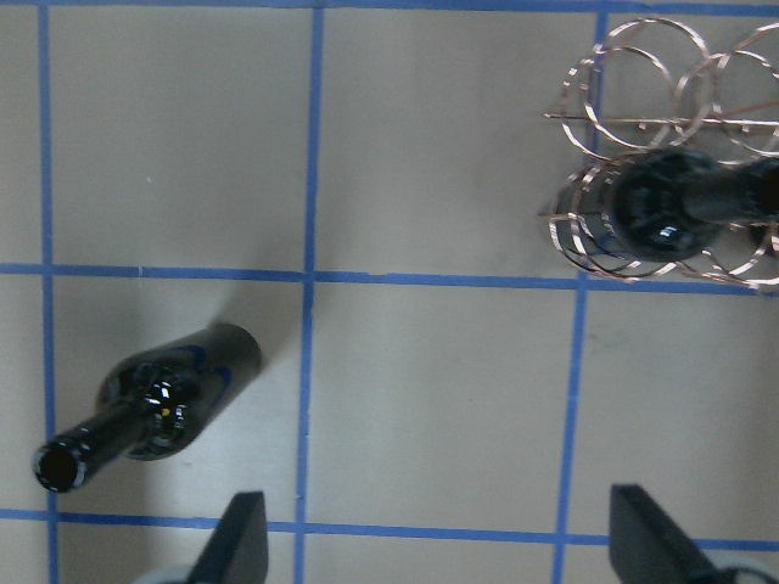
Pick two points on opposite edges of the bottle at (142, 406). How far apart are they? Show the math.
Physical span ~ 6.6 cm
Endpoints: (109, 373), (183, 447)
Apparent span = sqrt((183 - 109)**2 + (447 - 373)**2) = 105 px
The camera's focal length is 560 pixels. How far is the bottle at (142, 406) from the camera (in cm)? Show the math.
Depth = focal length * physical span / apparent span = 560 * 6.6 / 105 = 35.2 cm
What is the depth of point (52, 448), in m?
0.271
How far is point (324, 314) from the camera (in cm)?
50.7
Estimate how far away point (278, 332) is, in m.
0.510
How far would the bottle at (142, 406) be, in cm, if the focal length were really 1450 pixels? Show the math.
Depth = focal length * physical span / apparent span = 1450 * 6.6 / 105 = 91.1 cm
